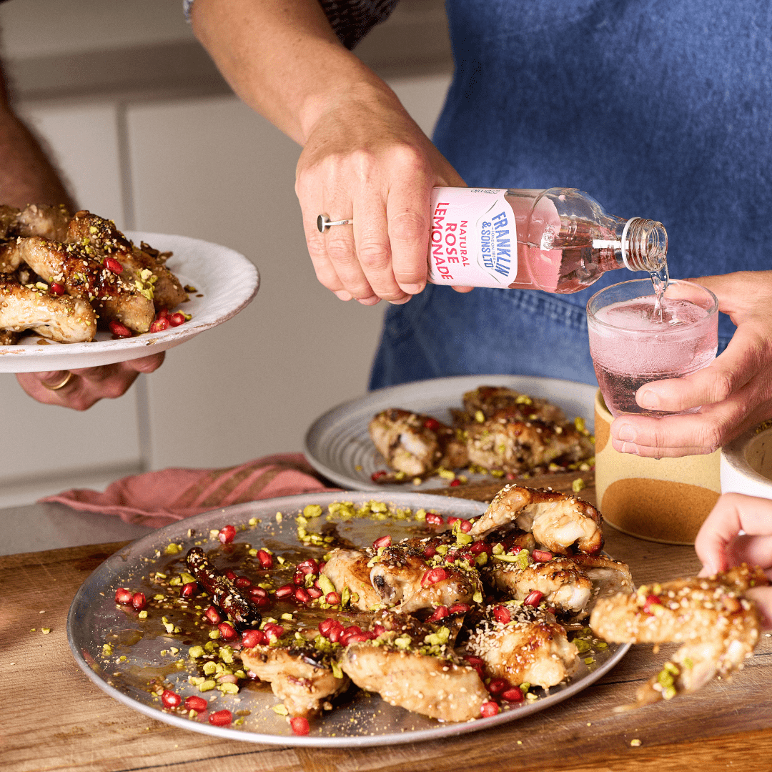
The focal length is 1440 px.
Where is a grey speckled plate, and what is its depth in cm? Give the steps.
Position in the image: (260, 720)
Endpoints: (71, 611), (607, 669)
Apparent size = sqrt((607 - 71)**2 + (669 - 611)**2) = 539 px
True size ~ 28.4 cm
Distance from the camera = focal length * true size / apparent size = 1440 * 28.4 / 539 = 75.9 cm
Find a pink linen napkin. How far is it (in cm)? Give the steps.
Position in the image: (195, 490)
Endpoints: (42, 502), (334, 488)
Apparent size = sqrt((334 - 42)**2 + (502 - 488)**2) = 292 px
True size ~ 20.6 cm
Distance from the camera = focal length * true size / apparent size = 1440 * 20.6 / 292 = 101.6 cm
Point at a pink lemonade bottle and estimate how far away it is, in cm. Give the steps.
Position in the image: (534, 239)
Endpoints: (432, 234), (666, 245)
Apparent size = sqrt((666 - 432)**2 + (245 - 234)**2) = 234 px
True size ~ 13.9 cm
Distance from the camera = focal length * true size / apparent size = 1440 * 13.9 / 234 = 85.5 cm
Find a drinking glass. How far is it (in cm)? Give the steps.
Position in the image: (648, 337)
Endpoints: (596, 374), (712, 292)
Apparent size = sqrt((712 - 596)**2 + (374 - 292)**2) = 142 px
True size ~ 7.7 cm
Distance from the camera = focal length * true size / apparent size = 1440 * 7.7 / 142 = 78.1 cm
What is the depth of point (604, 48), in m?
1.10
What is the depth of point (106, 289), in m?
0.89
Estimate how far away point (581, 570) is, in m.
0.78
